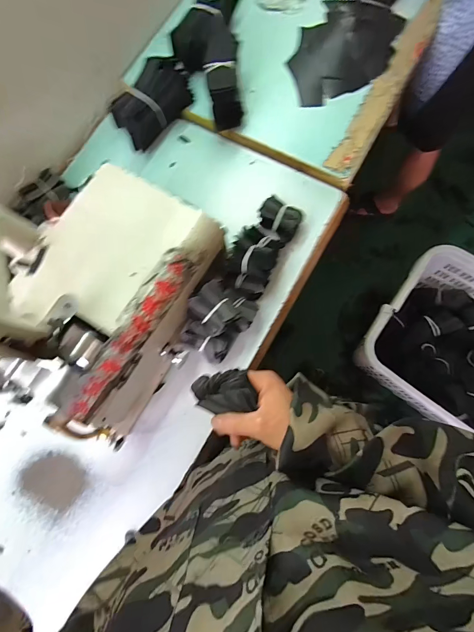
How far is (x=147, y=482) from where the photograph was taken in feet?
1.811

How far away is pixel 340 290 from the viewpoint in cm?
156.3

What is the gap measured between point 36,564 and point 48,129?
77.5 cm

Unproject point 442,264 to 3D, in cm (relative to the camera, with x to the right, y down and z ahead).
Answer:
(68.4, -17.5, 111.3)

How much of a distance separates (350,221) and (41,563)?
1.449 meters

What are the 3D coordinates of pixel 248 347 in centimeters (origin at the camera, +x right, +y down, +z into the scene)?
(2.0, 5.4, 58.2)

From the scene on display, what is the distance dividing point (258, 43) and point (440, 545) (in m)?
0.868

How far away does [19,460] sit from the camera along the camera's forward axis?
0.559 meters

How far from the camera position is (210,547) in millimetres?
294

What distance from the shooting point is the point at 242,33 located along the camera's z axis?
0.691 metres

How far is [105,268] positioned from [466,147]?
1.719 m

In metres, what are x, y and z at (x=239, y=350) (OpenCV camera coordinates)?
(0.004, 0.059, 0.585)

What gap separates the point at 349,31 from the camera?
68.1 centimetres

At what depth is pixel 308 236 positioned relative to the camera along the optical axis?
61.8 centimetres

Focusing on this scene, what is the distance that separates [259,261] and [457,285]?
0.932 metres

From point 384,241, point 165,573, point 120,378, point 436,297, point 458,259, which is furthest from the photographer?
point 384,241

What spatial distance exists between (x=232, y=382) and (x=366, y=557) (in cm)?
16.7

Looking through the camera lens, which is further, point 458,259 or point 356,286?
point 356,286

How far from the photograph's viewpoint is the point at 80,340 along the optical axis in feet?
1.529

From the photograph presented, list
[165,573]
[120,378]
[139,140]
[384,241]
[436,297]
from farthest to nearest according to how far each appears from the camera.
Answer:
1. [384,241]
2. [436,297]
3. [139,140]
4. [120,378]
5. [165,573]

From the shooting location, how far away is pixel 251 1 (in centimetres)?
70.9

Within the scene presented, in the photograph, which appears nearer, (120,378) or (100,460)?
(120,378)

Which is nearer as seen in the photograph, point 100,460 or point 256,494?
point 256,494
